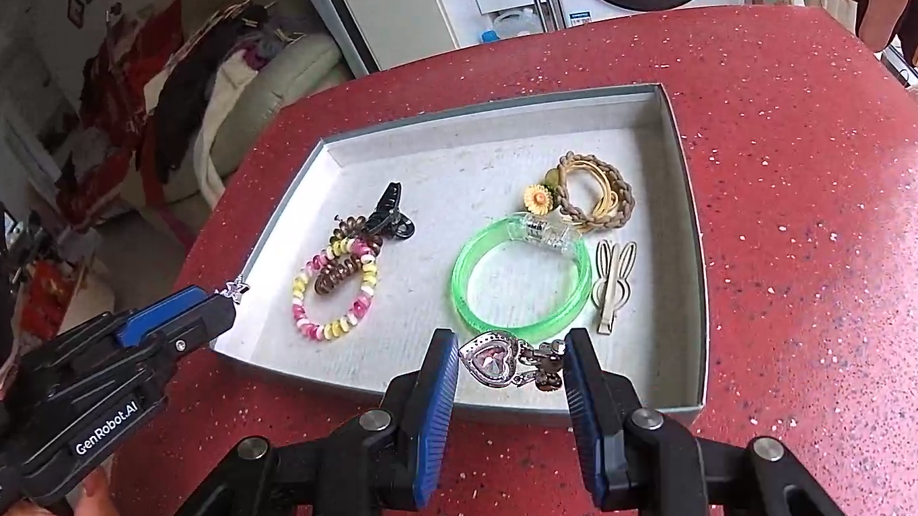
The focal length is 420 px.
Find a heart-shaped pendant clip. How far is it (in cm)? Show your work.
Location: (495, 360)
Opposite edges: (508, 387), (515, 336)
Size in pixels = sqrt((515 - 508)^2 + (387 - 336)^2) = 51 px
Actual size: about 1.6 cm
Distance = focal length * actual size / size in pixels = 420 * 1.6 / 51 = 13.2 cm
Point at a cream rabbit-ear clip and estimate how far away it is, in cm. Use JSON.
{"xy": [613, 286], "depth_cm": 20.5}
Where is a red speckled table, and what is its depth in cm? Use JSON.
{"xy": [822, 249], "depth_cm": 18.3}
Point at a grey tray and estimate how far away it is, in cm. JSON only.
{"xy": [687, 249], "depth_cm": 18.8}
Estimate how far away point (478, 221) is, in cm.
26.4
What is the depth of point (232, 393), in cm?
23.8
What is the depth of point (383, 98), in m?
0.44
